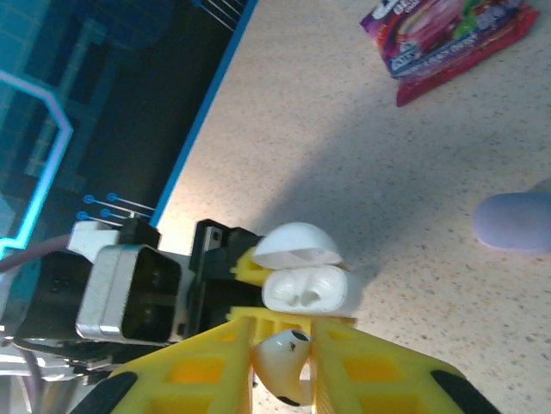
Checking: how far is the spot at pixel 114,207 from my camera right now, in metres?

Roughly 0.709 metres

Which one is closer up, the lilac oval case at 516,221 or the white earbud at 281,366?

The white earbud

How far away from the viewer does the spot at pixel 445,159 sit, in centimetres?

Roughly 30.2 centimetres

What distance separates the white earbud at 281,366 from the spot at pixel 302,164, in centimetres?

Roughly 36.7 centimetres

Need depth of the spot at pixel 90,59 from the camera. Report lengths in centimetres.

Roughly 59.9 centimetres

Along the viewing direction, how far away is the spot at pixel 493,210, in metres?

Roughly 0.239 metres

